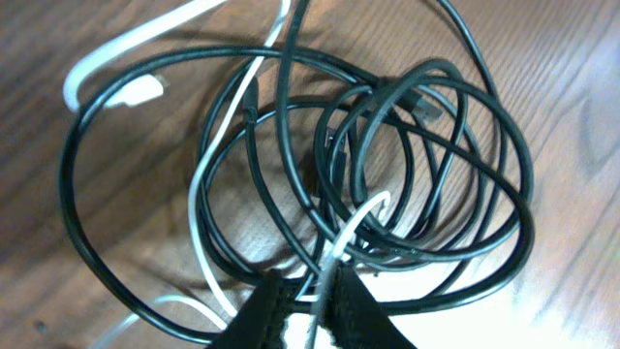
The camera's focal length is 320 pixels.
What is the distance between the spot at x=570, y=168 and the spot at x=432, y=248, measured point to point? In inches, please. Round it. Number only.
5
Compare the depth of the spot at x=184, y=36 and the spot at x=506, y=94; which is closer to the camera?
spot at x=184, y=36
For this photo, is the spot at x=64, y=156 or the spot at x=570, y=168 closer to the camera?
spot at x=64, y=156
